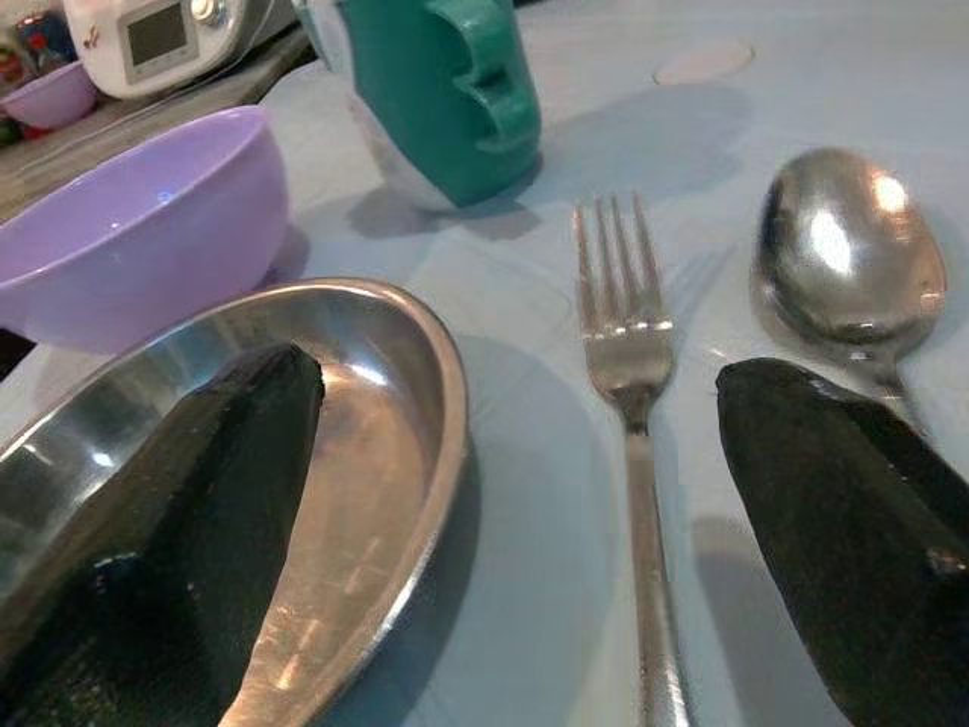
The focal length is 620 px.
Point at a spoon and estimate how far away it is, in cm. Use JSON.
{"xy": [844, 250], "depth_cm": 14.6}
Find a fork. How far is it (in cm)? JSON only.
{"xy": [627, 356], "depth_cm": 16.3}
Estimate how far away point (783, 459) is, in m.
0.082
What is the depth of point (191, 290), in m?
0.233
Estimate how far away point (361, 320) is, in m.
0.185
